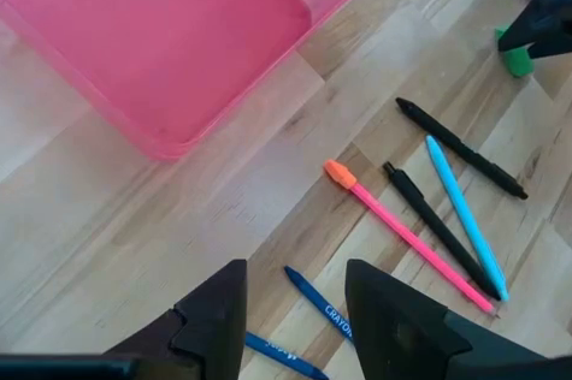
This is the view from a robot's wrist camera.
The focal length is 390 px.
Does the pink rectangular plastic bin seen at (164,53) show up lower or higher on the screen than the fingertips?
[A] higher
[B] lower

[A]

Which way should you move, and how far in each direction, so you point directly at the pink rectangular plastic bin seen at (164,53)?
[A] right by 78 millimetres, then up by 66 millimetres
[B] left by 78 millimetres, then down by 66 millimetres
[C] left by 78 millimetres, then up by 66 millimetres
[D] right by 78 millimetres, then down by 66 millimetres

[C]

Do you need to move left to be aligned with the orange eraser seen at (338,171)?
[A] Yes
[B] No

[B]

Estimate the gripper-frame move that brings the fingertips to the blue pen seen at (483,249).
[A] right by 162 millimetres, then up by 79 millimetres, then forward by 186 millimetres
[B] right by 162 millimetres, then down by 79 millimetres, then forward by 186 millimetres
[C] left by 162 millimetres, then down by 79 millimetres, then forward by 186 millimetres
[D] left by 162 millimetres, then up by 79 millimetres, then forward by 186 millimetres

[B]

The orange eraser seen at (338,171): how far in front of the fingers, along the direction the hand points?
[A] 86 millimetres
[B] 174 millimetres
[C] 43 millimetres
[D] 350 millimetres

[B]

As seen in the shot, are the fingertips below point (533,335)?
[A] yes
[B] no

[B]

